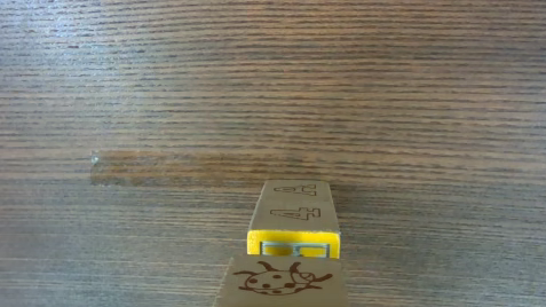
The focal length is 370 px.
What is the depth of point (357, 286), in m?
0.192
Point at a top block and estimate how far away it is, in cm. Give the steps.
Pixel: (295, 228)
Endpoints: (253, 216), (336, 219)
Size in pixels = √((336 − 253)² + (219 − 216)²) = 83 px
True size ≈ 2.8 cm
Depth = focal length × true size ÷ size in pixels = 370 × 2.8 ÷ 83 = 12.5 cm
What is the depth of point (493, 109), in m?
0.158
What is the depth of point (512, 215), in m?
0.174
